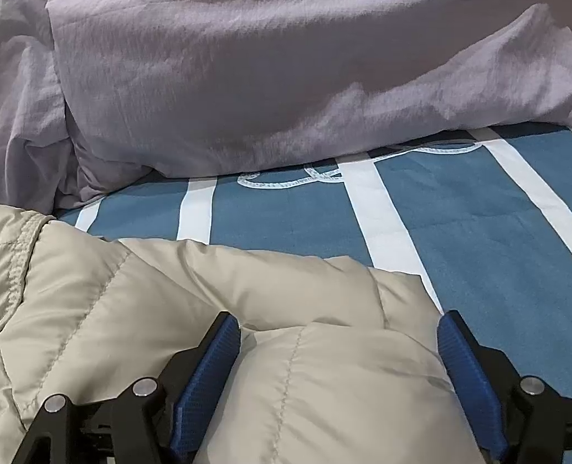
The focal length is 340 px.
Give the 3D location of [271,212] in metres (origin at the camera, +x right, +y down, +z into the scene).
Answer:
(-0.011, -0.014, 0.245)

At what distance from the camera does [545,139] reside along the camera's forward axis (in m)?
0.249

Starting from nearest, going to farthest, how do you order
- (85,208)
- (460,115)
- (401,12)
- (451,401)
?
1. (451,401)
2. (401,12)
3. (460,115)
4. (85,208)

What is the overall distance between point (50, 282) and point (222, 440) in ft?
0.265

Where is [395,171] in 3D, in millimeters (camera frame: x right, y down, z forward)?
(84, -47, 251)

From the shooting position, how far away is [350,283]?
0.408 feet

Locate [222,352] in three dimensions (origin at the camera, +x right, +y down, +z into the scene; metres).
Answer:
(-0.020, 0.036, 0.098)

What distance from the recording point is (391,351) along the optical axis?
0.094m

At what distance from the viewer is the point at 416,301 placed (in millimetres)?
122

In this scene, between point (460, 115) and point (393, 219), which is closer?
point (393, 219)

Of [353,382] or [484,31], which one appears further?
[484,31]

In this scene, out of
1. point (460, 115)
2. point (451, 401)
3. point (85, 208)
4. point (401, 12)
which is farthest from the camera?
point (85, 208)

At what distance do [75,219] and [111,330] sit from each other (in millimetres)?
266

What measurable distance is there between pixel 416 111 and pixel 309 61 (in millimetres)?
93

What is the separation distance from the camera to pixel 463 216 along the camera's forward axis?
20.4 centimetres

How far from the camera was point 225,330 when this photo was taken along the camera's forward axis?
10.3 centimetres

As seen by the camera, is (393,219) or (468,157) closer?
(393,219)

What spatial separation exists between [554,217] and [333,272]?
0.178 metres

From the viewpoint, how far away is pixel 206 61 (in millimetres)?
215

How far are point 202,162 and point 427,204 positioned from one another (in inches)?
7.21

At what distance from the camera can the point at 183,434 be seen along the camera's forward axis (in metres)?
0.066

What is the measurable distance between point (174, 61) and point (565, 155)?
0.337 meters

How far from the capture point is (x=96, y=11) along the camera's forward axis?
0.195 metres
